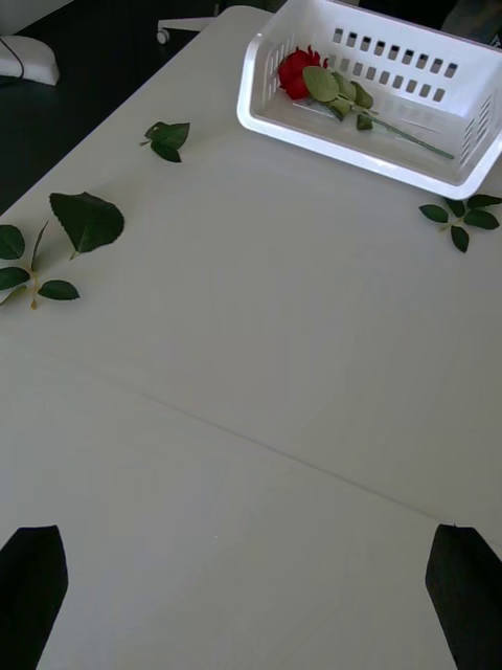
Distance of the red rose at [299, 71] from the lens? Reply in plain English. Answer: The depth of the red rose at [299, 71] is 64.8cm.
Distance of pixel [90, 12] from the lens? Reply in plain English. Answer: The depth of pixel [90, 12] is 233.3cm.
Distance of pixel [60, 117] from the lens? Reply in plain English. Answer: The depth of pixel [60, 117] is 182.1cm.
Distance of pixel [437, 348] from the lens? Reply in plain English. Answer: The depth of pixel [437, 348] is 47.2cm.
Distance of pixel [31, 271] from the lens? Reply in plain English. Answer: The depth of pixel [31, 271] is 46.4cm.
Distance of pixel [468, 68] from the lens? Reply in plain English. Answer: The depth of pixel [468, 68] is 67.5cm.
